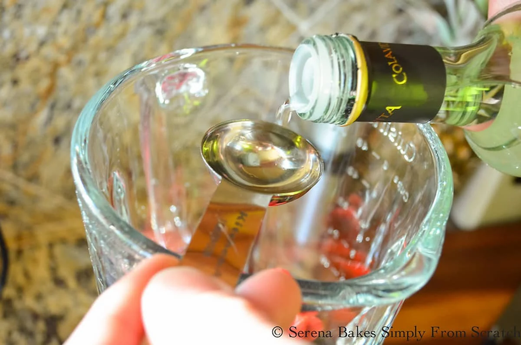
### How far away from the viewer does the spoon handle at column 226, row 232 sit?
9.4 inches

### How far away from the viewer does the spoon bowl at column 262, row 158 sit?
11.4 inches

### How far away from the viewer does the bottle neck at column 392, row 80 sit?
9.2 inches

